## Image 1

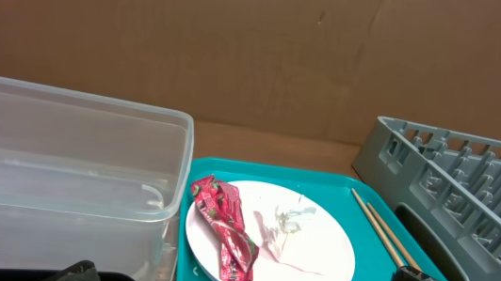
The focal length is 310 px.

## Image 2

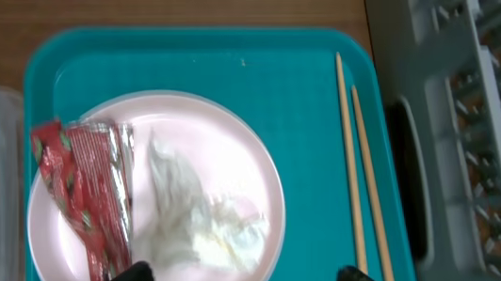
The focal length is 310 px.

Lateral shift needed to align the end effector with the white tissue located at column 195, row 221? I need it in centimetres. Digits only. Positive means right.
-4.1
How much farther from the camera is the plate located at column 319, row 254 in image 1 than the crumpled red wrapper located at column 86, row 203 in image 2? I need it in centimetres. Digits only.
13.8
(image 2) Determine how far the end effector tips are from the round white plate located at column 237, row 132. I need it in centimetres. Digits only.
16.8
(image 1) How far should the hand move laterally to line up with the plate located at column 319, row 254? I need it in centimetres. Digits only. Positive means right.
8.2
